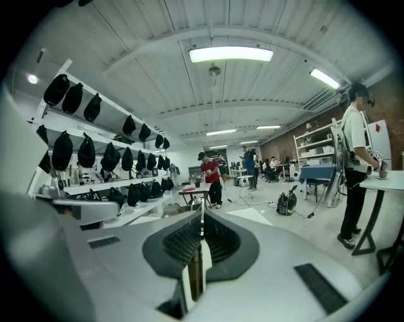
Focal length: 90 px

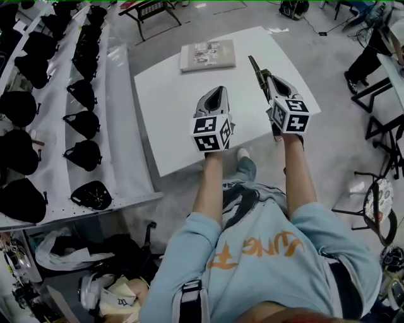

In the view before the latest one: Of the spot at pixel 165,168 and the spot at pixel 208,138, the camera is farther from the spot at pixel 208,138.
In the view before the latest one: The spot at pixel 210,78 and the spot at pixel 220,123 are 2.2 meters apart.
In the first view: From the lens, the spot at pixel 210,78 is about 1.6 meters away.
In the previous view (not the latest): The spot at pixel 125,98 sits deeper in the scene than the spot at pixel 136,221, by 1.1 meters.
